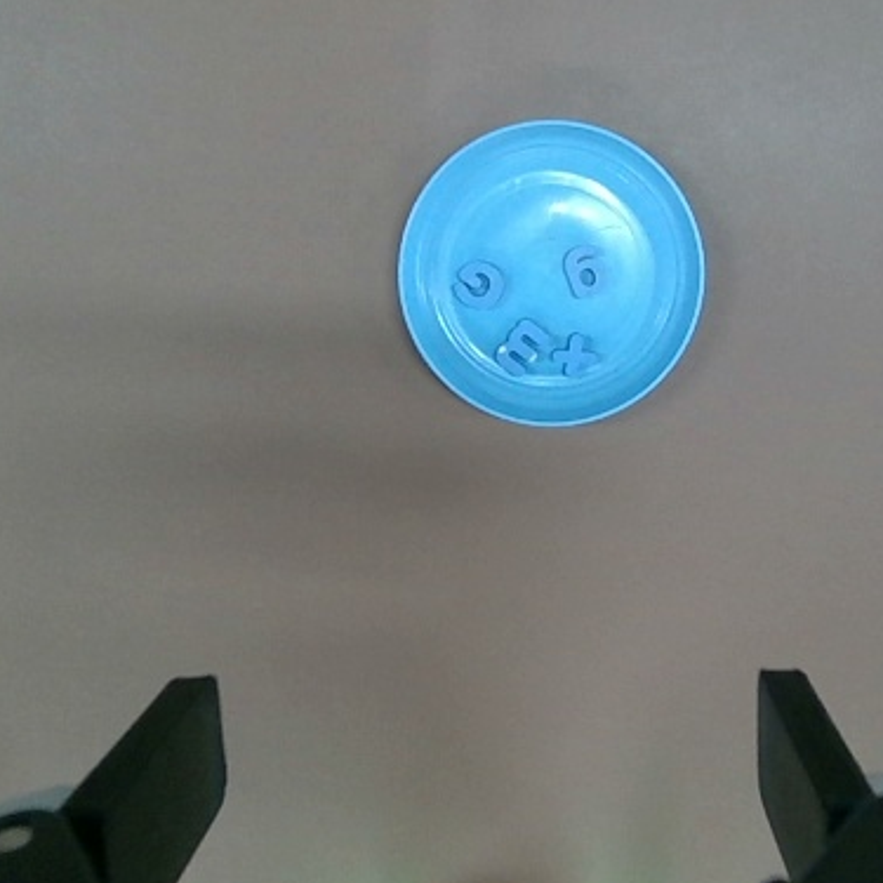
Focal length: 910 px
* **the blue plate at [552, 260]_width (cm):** 19.7
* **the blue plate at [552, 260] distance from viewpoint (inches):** 23.8
